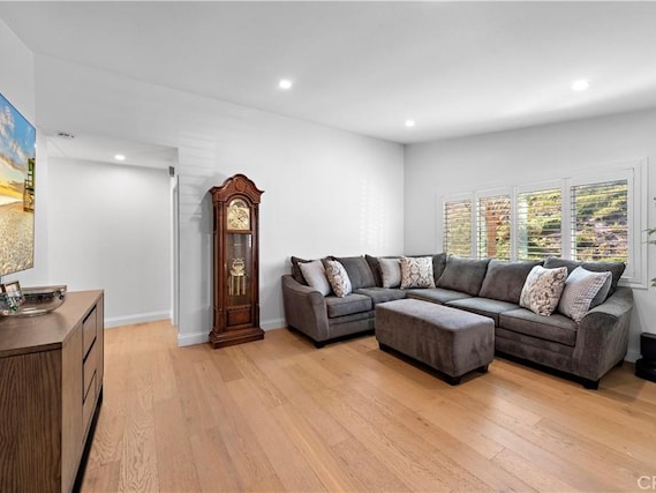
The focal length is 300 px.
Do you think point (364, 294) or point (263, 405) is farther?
point (364, 294)

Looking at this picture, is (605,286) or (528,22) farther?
(605,286)

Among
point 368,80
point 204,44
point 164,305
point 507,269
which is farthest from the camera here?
point 164,305

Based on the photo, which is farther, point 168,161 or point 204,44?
point 168,161

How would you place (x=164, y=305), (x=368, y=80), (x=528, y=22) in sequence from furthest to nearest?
(x=164, y=305) → (x=368, y=80) → (x=528, y=22)

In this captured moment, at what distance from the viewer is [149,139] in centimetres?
322

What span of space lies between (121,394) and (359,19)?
327cm

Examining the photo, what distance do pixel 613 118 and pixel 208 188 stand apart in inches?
177

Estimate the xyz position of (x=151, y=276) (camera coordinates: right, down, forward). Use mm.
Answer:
(-2454, 421, 4320)

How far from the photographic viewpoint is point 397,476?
1.54 meters

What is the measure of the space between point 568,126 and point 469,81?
1.61m

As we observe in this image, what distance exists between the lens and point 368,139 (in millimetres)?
4803

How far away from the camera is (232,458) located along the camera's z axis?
1701 millimetres

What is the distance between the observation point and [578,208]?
10.9 ft

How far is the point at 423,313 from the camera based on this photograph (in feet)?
9.22

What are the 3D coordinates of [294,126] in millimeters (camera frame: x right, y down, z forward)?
(-439, -1609, 4079)

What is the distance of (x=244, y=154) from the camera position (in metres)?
3.74

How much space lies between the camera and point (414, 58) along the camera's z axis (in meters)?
2.49

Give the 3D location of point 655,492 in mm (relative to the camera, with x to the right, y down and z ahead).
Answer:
(1591, 1193, 1405)

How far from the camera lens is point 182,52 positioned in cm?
256

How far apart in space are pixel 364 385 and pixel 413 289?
200 centimetres

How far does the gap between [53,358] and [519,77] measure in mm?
3669

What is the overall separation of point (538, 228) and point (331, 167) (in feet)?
9.29
